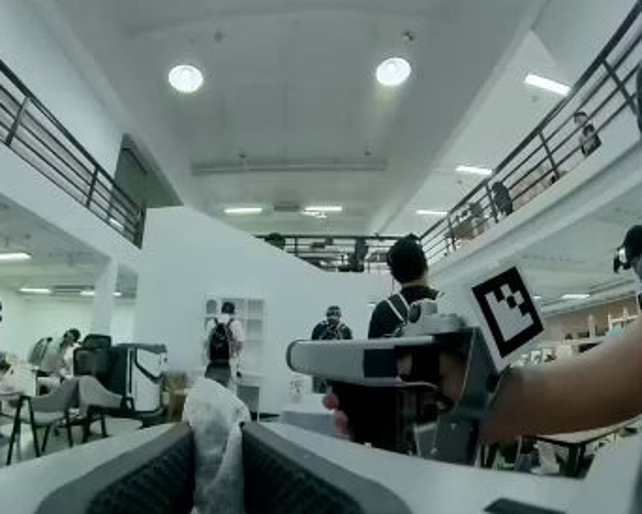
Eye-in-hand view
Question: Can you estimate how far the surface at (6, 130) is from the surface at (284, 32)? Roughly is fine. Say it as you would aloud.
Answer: Four hundred fifty-five centimetres.

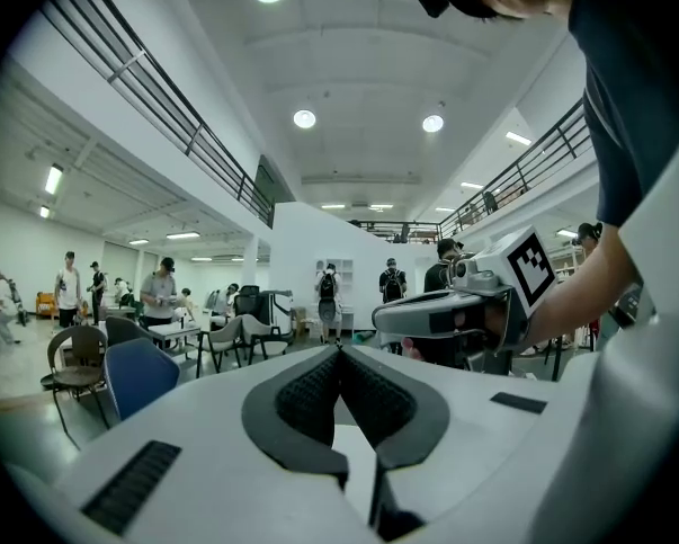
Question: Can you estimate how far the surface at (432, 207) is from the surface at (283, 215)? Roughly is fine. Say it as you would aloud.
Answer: Seven hundred ninety centimetres.

